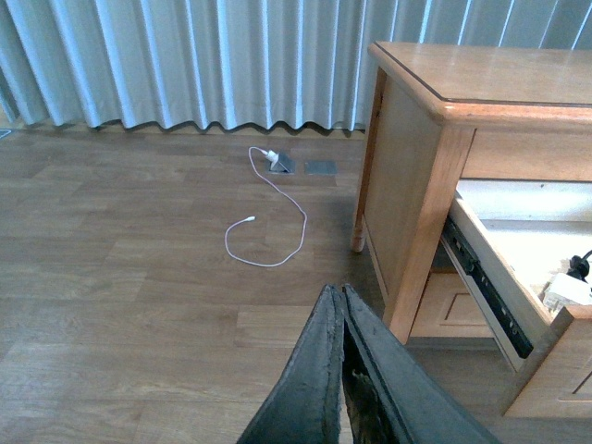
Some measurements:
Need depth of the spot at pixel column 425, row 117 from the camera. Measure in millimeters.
459 millimeters
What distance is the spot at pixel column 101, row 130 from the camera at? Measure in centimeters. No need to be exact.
173 centimeters
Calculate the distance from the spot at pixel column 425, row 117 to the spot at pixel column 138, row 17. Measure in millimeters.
1405 millimeters
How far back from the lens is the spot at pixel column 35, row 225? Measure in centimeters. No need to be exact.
108 centimeters
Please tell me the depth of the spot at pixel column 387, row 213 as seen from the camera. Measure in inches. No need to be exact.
26 inches
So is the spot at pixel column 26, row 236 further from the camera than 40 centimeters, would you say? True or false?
true
